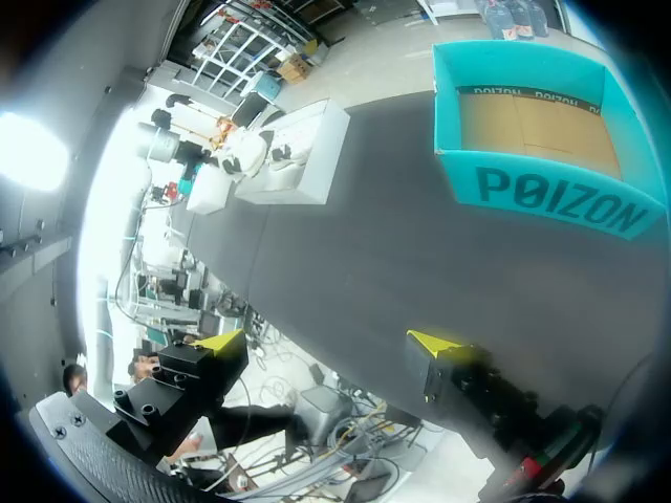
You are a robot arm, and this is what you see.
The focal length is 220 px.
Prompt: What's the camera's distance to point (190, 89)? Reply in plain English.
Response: Maybe 286 centimetres.

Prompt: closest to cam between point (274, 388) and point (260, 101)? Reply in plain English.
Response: Point (260, 101), by the look of it.

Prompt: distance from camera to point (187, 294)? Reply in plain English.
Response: The depth is 287 centimetres.

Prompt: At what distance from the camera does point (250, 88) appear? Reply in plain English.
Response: Its depth is about 262 centimetres.

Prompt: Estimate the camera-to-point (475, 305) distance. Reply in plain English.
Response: Roughly 29 centimetres from the viewpoint.

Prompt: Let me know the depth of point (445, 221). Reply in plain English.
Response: That's 36 centimetres.

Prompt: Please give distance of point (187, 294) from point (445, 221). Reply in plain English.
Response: Around 354 centimetres.

